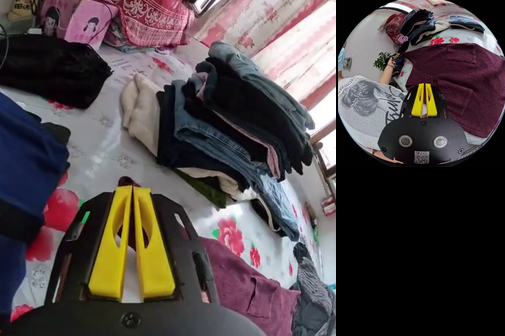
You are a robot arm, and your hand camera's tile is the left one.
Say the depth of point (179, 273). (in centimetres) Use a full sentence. From where the picture was taken, point (179, 273) is about 6.5 centimetres away.
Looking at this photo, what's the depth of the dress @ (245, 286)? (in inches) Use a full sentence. The dress @ (245, 286) sits 16.3 inches from the camera.
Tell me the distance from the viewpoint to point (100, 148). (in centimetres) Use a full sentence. In camera coordinates, point (100, 148) has a depth of 36.2 centimetres.
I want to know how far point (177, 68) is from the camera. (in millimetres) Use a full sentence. Measured from the camera, point (177, 68) is 1083 millimetres away.
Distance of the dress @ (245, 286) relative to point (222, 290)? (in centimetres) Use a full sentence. The estimated distance from the dress @ (245, 286) to point (222, 290) is 12.4 centimetres.
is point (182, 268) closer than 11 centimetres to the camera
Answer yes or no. yes
